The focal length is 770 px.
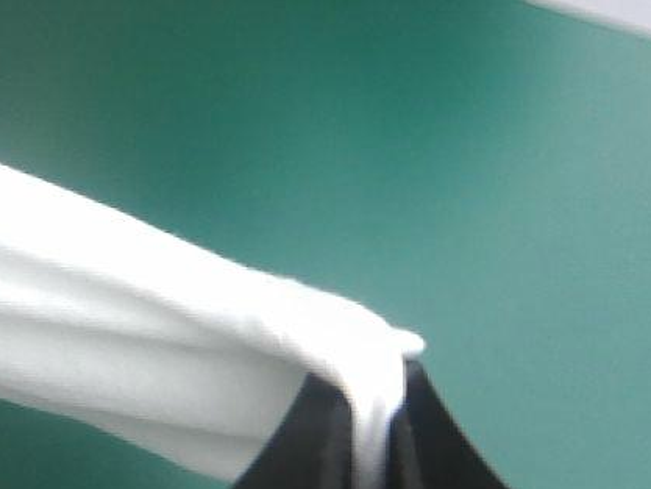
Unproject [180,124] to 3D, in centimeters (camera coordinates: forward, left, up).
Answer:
(51.7, 9.7, 8.0)

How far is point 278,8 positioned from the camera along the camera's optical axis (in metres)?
0.568

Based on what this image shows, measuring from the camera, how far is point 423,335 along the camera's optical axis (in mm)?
458

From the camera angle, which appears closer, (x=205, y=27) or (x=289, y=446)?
(x=289, y=446)

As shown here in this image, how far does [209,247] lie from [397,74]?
187mm

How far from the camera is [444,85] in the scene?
542 millimetres

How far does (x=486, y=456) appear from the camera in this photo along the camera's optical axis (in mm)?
426

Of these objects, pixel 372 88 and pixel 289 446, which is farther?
pixel 372 88

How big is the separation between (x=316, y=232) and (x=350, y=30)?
170 mm

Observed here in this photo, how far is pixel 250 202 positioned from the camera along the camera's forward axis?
0.492m

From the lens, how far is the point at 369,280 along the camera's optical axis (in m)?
0.472

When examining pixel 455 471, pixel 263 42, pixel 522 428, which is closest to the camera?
pixel 455 471

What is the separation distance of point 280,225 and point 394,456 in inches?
15.63

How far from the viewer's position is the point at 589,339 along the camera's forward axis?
18.06 inches

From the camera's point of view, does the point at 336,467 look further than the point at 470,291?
No

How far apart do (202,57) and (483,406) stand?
0.997 feet

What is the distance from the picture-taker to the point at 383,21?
56.7 cm

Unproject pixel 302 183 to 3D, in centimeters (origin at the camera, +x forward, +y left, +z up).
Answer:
(50.0, 1.5, 4.0)

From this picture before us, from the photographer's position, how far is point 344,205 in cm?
49.4

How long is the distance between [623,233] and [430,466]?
444mm

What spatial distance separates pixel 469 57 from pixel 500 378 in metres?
0.240

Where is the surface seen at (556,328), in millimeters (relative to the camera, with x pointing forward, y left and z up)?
(461, -139, -51)

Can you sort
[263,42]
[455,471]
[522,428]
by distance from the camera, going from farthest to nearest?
[263,42] > [522,428] > [455,471]
